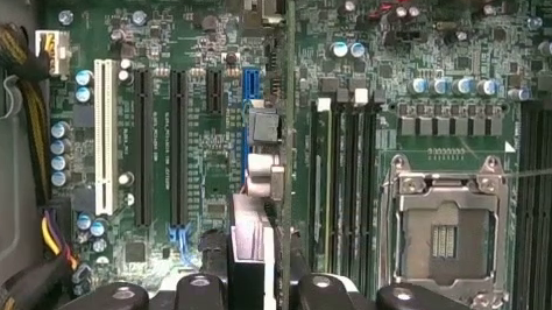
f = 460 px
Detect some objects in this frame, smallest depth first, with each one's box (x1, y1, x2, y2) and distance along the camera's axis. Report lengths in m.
white PCI slot: [94, 59, 118, 216]; 0.250 m
black RAM slot: [206, 69, 224, 115]; 0.255 m
black PCIe slot: [170, 70, 187, 226]; 0.256 m
black PCIe slot: [133, 69, 154, 226]; 0.256 m
black RAM slot: [340, 105, 360, 277]; 0.263 m
black PCIe slot: [306, 101, 319, 269]; 0.263 m
black PCIe slot: [325, 104, 345, 273]; 0.263 m
black PCIe slot: [358, 104, 376, 297]; 0.265 m

